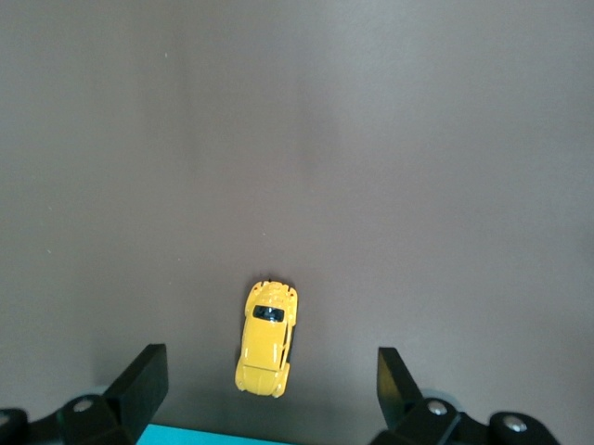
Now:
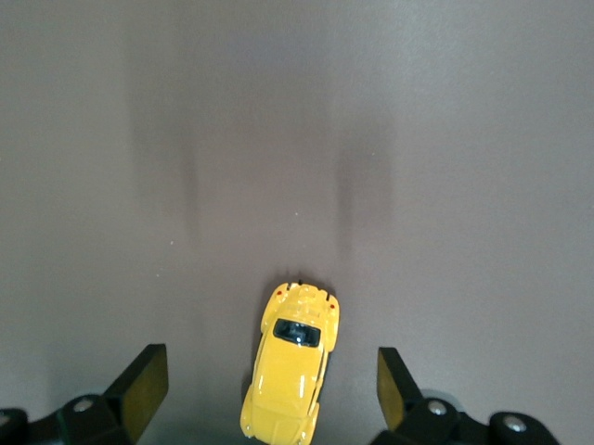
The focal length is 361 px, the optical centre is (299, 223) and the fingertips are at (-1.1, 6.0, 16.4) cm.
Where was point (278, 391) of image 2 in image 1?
[259, 355]
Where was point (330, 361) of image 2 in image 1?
[294, 333]
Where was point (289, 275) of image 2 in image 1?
[262, 276]
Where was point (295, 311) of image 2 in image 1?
[267, 300]
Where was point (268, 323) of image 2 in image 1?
[249, 309]
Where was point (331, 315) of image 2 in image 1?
[292, 301]
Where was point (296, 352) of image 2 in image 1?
[269, 327]
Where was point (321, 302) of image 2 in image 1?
[284, 292]
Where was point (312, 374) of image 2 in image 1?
[281, 341]
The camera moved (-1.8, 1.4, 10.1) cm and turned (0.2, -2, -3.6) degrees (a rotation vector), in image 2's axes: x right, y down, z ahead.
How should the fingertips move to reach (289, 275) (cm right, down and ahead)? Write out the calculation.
Match in image 1: (262, 276)
Lens distortion: small, but the parallax is too slight for a reliable depth
Estimated depth ~ 23.1 cm
Right of the camera = (x - centre x) * depth / focal length = (289 - 299) * 23.1 / 361 = -0.6 cm
Down from the camera = (y - centre y) * depth / focal length = (275 - 223) * 23.1 / 361 = 3.3 cm
Offset = (right, down, depth) - fingertips = (-0.6, 3.3, 23.1) - (-1.1, 6.0, 16.4) = (0.5, -2.7, 6.7) cm
Is that point where the fingertips would close? no
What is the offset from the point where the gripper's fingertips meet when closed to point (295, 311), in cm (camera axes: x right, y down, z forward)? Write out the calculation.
Match in image 1: (267, 300)
Lens distortion: small
Without the rotation = (267, 300) rotated by (-0.2, 2, 3.6) degrees = (275, 299)
Disparity in x = 275 - 295 = -20 px
Pixels from centre = 275 - 299 = -24 px
Depth = (focal length * move right - pixels from centre * move ahead) / disparity = (361 * (-1.8) - (-24) * 10.1) / (-20) = (-649.8 - (-242.4)) / (-20) = -407.4 / (-20) = 20.4 cm
Right of the camera = (x - centre x) * depth / focal length = (295 - 299) * 20.4 / 361 = -0.2 cm
Down from the camera = (y - centre y) * depth / focal length = (311 - 223) * 20.4 / 361 = 5.0 cm
Offset = (right, down, depth) - fingertips = (-0.2, 5.0, 20.4) - (-1.1, 6.0, 16.4) = (0.9, -1.0, 4.0) cm
Is that point where the fingertips would close? no
